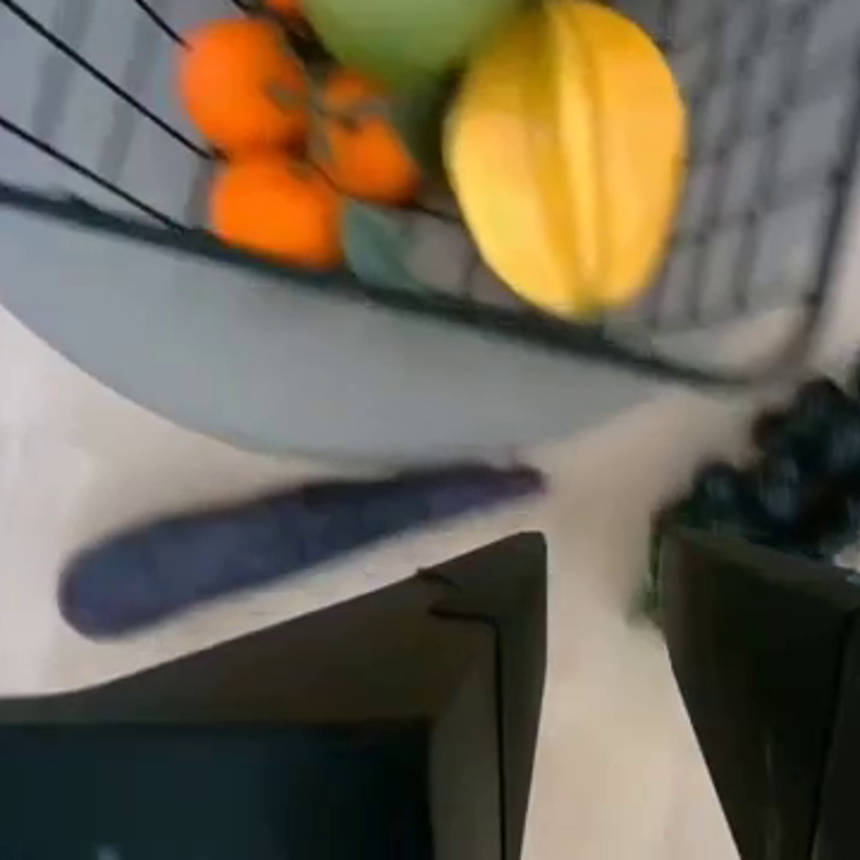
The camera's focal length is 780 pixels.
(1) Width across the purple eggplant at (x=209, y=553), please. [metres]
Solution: 0.033 m.
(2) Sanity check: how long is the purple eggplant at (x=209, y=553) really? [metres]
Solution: 0.174 m.
